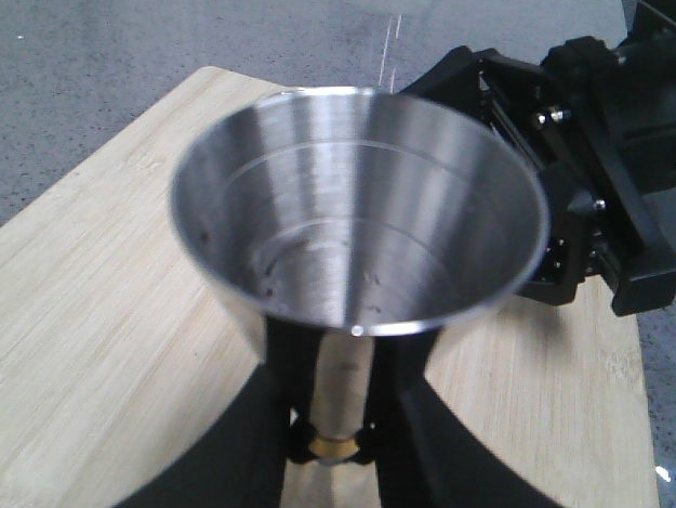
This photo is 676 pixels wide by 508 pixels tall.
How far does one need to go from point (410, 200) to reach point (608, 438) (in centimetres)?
14.5

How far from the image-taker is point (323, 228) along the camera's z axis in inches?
4.54

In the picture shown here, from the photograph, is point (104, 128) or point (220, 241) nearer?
point (220, 241)

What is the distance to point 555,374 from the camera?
0.703 ft

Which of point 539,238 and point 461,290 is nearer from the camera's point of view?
point 539,238

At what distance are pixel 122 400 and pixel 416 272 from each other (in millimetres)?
124

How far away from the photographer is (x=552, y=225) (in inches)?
7.03

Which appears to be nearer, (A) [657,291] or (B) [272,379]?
(B) [272,379]

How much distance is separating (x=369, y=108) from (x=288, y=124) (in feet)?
0.05

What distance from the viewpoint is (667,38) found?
194 mm

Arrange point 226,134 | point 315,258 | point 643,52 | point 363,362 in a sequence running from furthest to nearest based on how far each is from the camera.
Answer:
1. point 643,52
2. point 315,258
3. point 226,134
4. point 363,362

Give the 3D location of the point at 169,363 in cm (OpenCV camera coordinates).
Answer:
(-6.2, 4.0, 19.8)

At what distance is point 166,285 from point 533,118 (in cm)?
16.5

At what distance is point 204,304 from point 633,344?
180 mm

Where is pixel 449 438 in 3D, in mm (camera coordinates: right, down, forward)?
(16, 27, 80)

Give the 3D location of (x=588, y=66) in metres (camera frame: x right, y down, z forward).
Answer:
(0.091, -0.068, 0.193)

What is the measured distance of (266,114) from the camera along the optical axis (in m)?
0.10

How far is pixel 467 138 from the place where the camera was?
9.4cm

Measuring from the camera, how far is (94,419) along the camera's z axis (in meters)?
0.18

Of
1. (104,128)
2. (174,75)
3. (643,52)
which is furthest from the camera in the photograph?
(174,75)

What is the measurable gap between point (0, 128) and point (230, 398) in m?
0.23

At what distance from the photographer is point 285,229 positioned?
11.1cm

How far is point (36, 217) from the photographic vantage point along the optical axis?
0.24 meters
